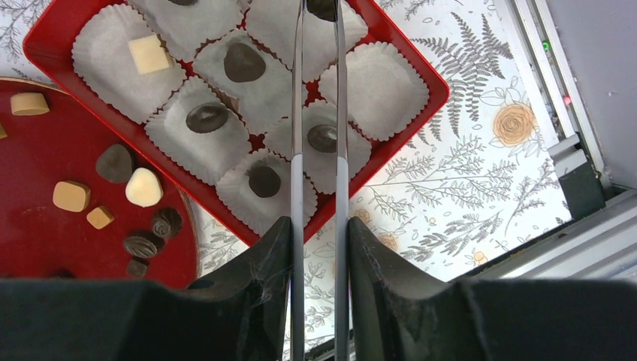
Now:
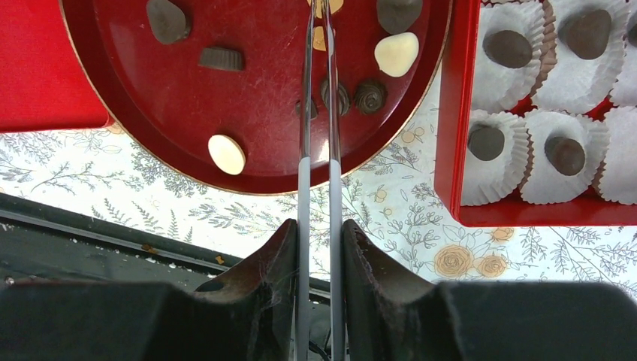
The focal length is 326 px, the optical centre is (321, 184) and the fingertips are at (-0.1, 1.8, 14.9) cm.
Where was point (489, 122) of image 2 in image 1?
[250, 167]
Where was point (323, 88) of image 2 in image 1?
[126, 246]
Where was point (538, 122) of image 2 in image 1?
[283, 136]
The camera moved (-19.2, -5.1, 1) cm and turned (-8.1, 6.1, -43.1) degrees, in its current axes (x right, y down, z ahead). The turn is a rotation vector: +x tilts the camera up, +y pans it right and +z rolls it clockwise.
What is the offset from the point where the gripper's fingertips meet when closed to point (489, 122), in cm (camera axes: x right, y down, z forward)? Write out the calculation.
Same point in image 1: (250, 167)
Lens distortion: small
Corrected for the turn = (250, 167) rotated by (8.1, -6.1, 43.1) degrees = (263, 64)
Parallax in x = 263 - 489 = -226 px
Pixels from centre = 263 - 321 = -58 px
Depth = (focal length * move right - pixels from centre * move ahead) / parallax = (326 * (-19.2) - (-58) * 1) / (-226) = (-6259.2 - (-58)) / (-226) = -6201.2 / (-226) = 27.4 cm
Right of the camera = (x - centre x) * depth / focal length = (489 - 321) * 27.4 / 326 = 14.1 cm
Down from the camera = (y - centre y) * depth / focal length = (122 - 184) * 27.4 / 326 = -5.2 cm
From the fingertips = (right, down, depth) - fingertips = (14.1, -5.2, 27.4) - (-0.1, 1.8, 14.9) = (14.2, -7.0, 12.5) cm
If I closed now, would that point be between the fingertips? no
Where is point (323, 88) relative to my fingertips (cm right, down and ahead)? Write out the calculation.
Same point in image 1: (126, 246)
Lens distortion: small
Corrected for the turn = (126, 246) rotated by (8.1, -6.1, 43.1) degrees = (103, 30)
Parallax in x = 103 - 323 = -220 px
Pixels from centre = 103 - 321 = -218 px
Depth = (focal length * move right - pixels from centre * move ahead) / parallax = (326 * (-19.2) - (-218) * 1) / (-220) = (-6259.2 - (-218)) / (-220) = -6041.2 / (-220) = 27.5 cm
Right of the camera = (x - centre x) * depth / focal length = (323 - 321) * 27.5 / 326 = 0.2 cm
Down from the camera = (y - centre y) * depth / focal length = (88 - 184) * 27.5 / 326 = -8.1 cm
From the fingertips = (right, down, depth) - fingertips = (0.2, -8.1, 27.5) - (-0.1, 1.8, 14.9) = (0.3, -9.9, 12.6) cm
If I closed now, would that point be between the fingertips? no
